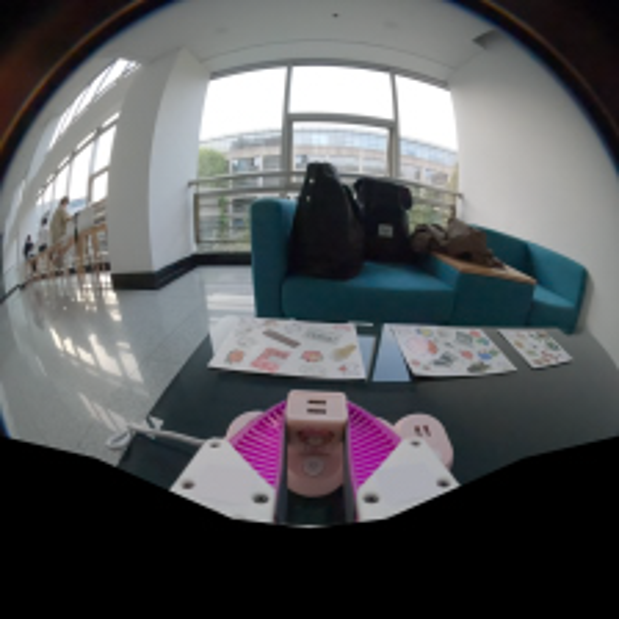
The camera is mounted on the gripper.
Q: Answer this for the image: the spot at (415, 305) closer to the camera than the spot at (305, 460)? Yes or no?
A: no
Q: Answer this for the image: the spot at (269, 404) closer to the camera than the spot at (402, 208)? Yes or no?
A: yes
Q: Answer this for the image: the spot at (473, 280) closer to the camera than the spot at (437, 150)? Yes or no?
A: yes
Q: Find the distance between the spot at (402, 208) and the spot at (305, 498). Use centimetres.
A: approx. 120.7 cm
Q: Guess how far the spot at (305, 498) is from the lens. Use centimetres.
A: approx. 14.9 cm
